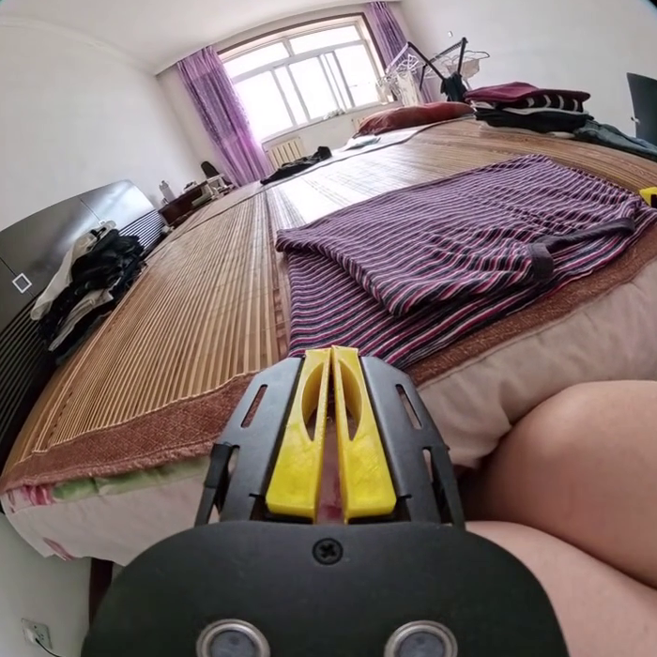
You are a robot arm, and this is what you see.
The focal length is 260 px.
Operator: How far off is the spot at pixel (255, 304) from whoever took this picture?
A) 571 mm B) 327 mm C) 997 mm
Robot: B)
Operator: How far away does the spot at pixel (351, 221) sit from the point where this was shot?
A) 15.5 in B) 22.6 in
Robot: A)
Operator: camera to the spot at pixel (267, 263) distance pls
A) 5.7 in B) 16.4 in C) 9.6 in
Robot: B)
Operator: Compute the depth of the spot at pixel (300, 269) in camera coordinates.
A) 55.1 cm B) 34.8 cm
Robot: B)
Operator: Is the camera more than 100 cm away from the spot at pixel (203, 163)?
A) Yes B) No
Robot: A)
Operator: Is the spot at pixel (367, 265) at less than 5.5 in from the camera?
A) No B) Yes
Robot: A)
